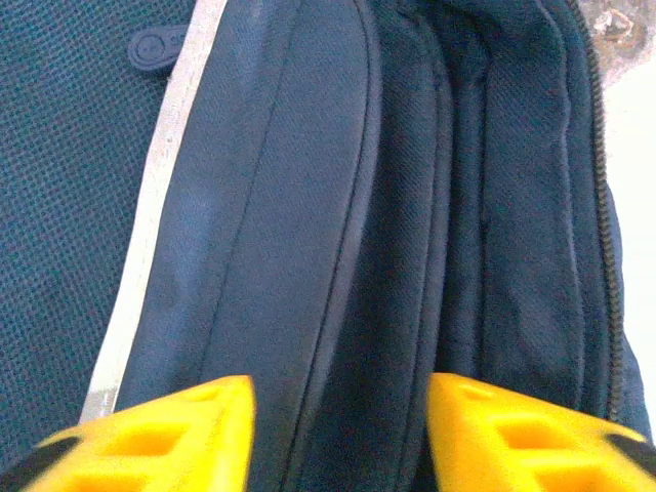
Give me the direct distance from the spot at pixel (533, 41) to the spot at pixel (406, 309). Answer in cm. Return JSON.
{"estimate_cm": 8}
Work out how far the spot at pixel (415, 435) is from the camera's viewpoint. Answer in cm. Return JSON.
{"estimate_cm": 11}
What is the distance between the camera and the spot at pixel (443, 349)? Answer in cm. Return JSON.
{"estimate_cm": 11}
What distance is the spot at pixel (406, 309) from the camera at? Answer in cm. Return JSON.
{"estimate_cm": 11}
